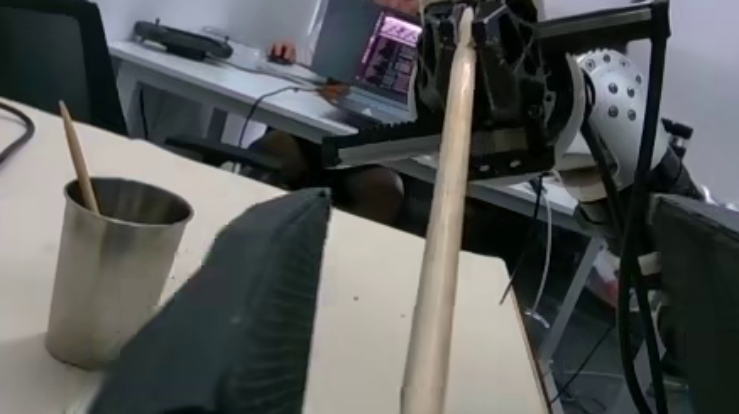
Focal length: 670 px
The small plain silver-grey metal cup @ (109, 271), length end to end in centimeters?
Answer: ~9.8 centimetres
